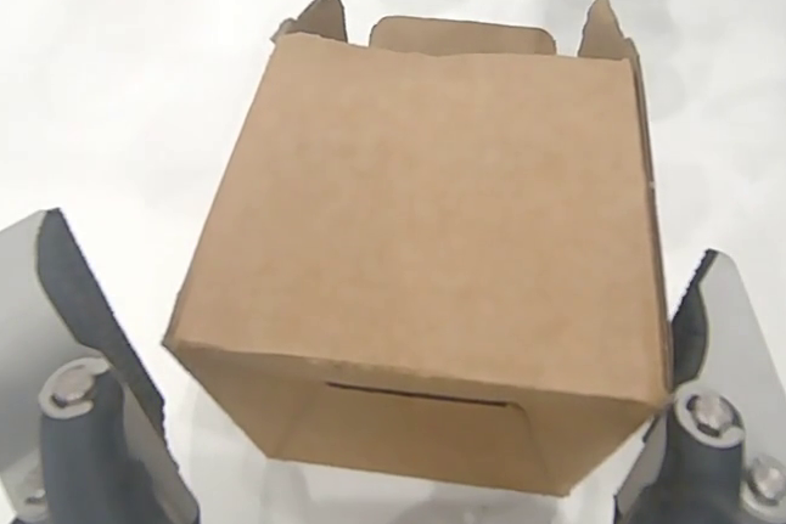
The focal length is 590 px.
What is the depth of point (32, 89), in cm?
24.8
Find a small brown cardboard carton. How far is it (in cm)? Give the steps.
Pixel: (428, 279)
Edge pixels: (206, 225), (658, 252)
Apparent size = sqrt((658 - 206)**2 + (252 - 225)**2) = 453 px
Actual size ~ 7.9 cm
Depth = focal length * actual size / apparent size = 590 * 7.9 / 453 = 10.3 cm
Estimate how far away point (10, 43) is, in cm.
26.8
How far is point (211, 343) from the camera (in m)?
0.091
